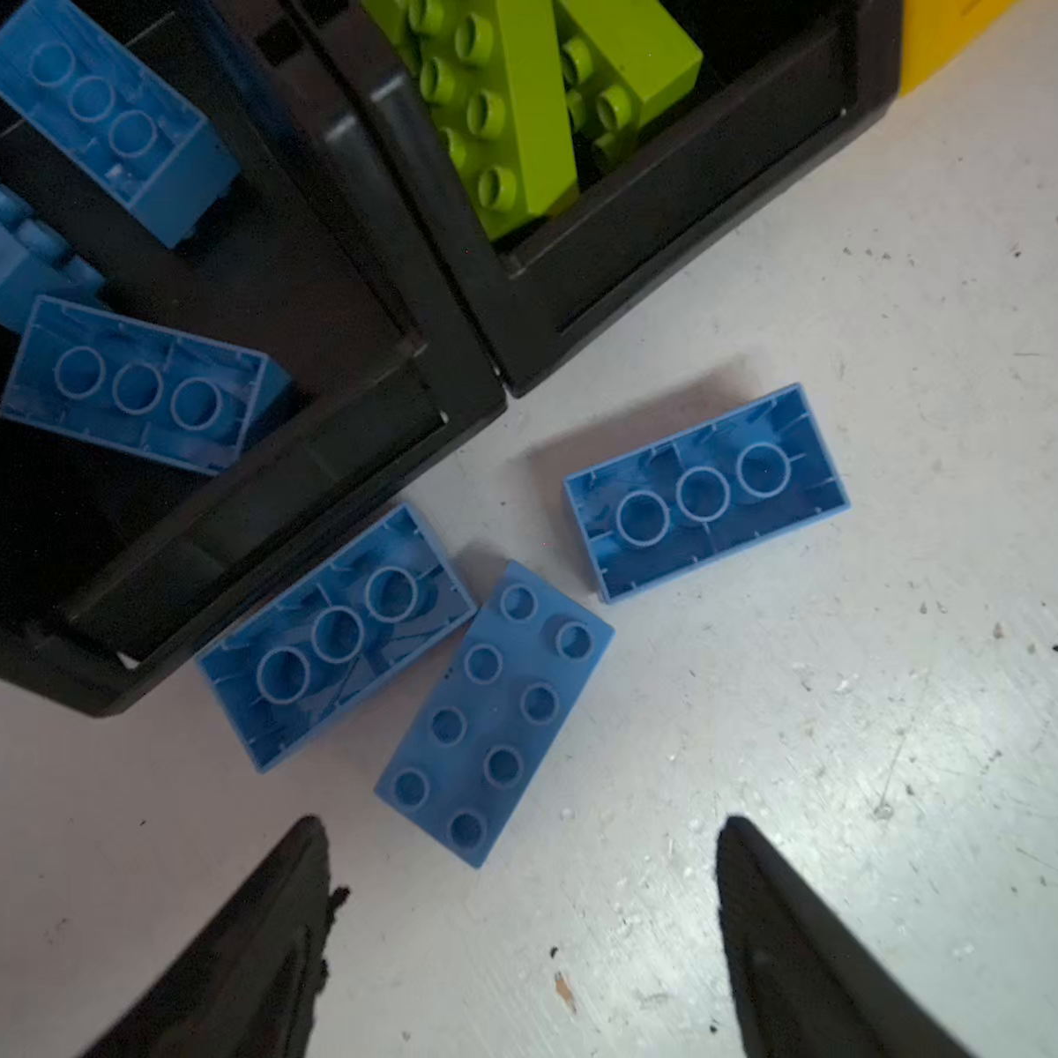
- How wide does the blue lego at (491, 718) measure? Use a full sentence.
- The estimated width of the blue lego at (491, 718) is 3 centimetres.
- What is the true length of the side-lying blue brick at (373, 607), not its size in pixels? Use a full sentence.
- Taking its longest dimension, the side-lying blue brick at (373, 607) measures about 6 centimetres.
- Find the distance between the blue lego at (491, 718) and the side-lying blue brick at (373, 607). Use a full sentence.
- From the blue lego at (491, 718) to the side-lying blue brick at (373, 607) it is 4 centimetres.
- Does the side-lying blue brick at (373, 607) measure less than 7 centimetres from side to side? True or false?
- true
- What's the distance from my viewpoint to the blue lego at (491, 718)? Use a full sentence.
- Relative to the camera, the blue lego at (491, 718) sits at a depth of 14 centimetres.
- Work out how far the side-lying blue brick at (373, 607) is from the camera's viewpoint. Use a full sentence.
- The range from the camera to the side-lying blue brick at (373, 607) is 15 centimetres.
